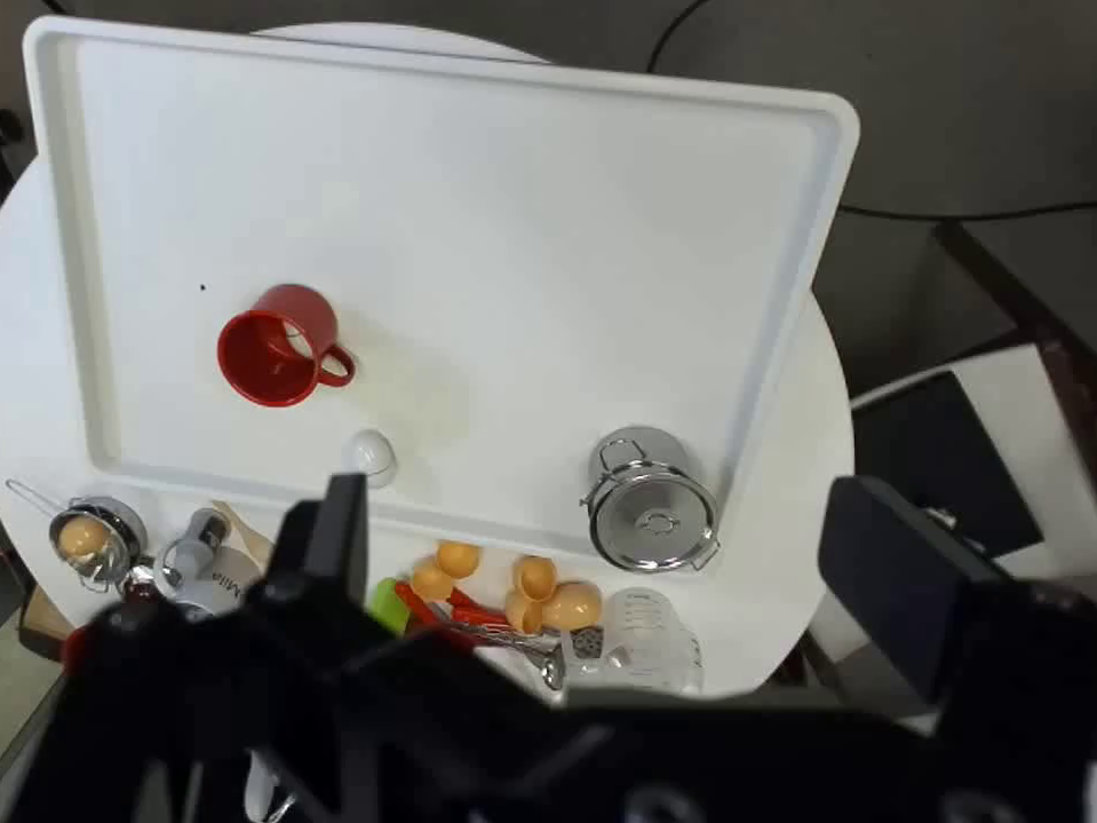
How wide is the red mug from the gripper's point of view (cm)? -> 10.7
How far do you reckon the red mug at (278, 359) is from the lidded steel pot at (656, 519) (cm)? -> 36.1
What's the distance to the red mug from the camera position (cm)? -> 76.7
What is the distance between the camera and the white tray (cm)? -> 69.3
